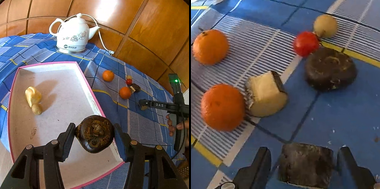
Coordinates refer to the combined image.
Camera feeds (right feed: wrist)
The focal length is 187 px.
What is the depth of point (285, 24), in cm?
20.4
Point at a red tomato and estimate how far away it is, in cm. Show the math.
Position in the image: (306, 43)
Endpoints: (294, 51), (316, 35)
Size in the image = √((316 − 294)² + (51 − 35)²) = 27 px
Actual size ≈ 2.6 cm
Distance = focal length × actual size / size in the image = 187 × 2.6 / 27 = 18.0 cm
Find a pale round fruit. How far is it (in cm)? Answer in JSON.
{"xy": [325, 26], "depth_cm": 17.9}
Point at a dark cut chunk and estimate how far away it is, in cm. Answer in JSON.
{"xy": [306, 167], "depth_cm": 10.5}
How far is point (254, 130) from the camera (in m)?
0.15
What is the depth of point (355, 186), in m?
0.08
